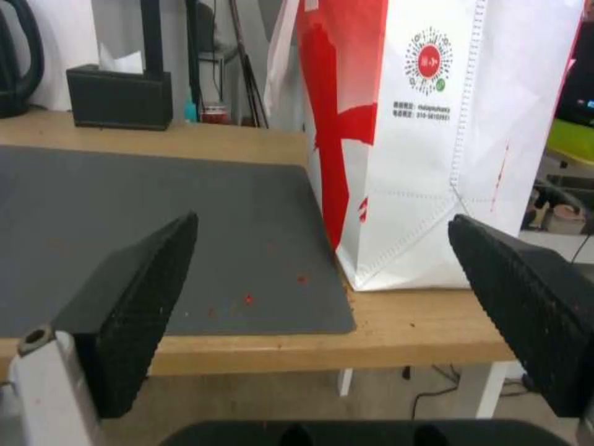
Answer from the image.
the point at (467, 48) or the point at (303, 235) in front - the point at (467, 48)
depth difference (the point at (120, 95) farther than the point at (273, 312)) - 376 millimeters
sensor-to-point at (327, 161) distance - 348 millimeters
